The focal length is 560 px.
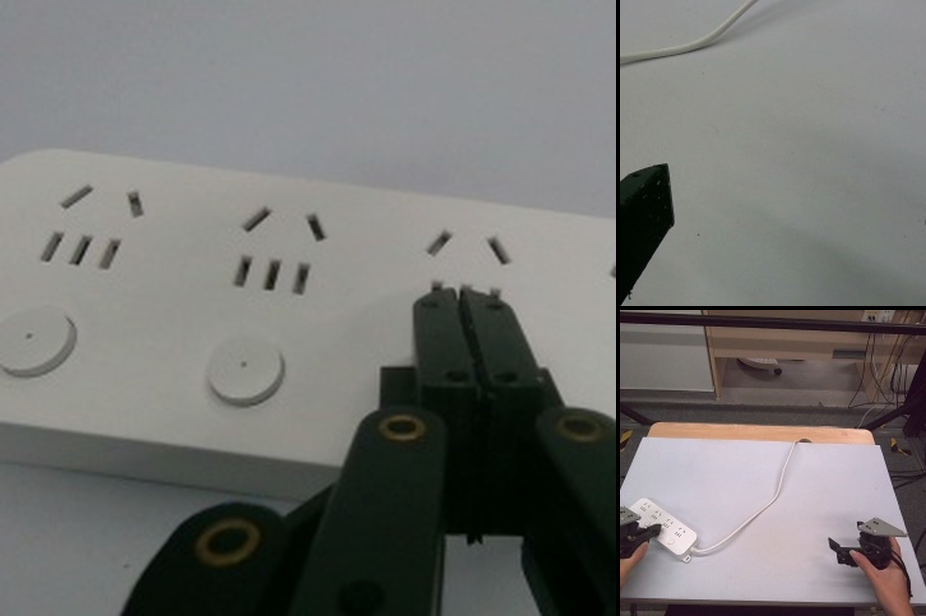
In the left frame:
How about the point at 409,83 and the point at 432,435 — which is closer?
the point at 432,435

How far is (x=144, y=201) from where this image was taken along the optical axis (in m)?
0.136

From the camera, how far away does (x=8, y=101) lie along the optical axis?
0.208 meters

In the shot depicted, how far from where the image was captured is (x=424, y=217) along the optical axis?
0.421 feet

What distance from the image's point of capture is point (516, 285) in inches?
4.61

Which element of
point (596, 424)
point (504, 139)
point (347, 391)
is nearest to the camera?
point (596, 424)

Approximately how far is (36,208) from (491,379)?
0.364ft

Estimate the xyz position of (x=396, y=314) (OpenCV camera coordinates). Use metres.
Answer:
(0.019, 0.001, 0.116)

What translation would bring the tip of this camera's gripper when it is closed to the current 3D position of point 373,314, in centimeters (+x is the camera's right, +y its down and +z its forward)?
(-1.4, -0.6, 0.6)

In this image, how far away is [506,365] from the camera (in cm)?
7.7

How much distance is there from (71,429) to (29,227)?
5.1cm

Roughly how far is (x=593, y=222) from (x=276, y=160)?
103 millimetres

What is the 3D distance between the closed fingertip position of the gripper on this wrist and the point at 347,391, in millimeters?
22

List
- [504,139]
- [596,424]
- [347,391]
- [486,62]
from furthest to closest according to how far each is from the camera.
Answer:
[486,62] → [504,139] → [347,391] → [596,424]

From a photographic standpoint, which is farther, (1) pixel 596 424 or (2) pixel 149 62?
(2) pixel 149 62

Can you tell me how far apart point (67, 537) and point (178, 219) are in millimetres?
74

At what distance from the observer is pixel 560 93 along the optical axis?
0.630ft

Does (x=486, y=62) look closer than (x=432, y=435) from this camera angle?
No

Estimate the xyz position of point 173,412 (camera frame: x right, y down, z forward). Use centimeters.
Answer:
(-2.4, 1.9, 10.9)

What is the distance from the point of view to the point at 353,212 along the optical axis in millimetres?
131

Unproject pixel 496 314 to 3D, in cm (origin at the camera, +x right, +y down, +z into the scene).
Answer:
(3.1, 0.1, 8.9)

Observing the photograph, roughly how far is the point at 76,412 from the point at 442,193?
119 mm

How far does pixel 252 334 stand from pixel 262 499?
3.2 cm

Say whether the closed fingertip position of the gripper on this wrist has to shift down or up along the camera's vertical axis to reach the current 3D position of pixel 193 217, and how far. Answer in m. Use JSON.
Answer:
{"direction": "up", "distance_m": 0.028}

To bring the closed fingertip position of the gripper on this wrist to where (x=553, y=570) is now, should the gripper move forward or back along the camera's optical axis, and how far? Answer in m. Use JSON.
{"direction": "back", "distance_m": 0.046}

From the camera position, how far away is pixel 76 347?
0.118 meters

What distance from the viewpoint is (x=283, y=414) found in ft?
0.351
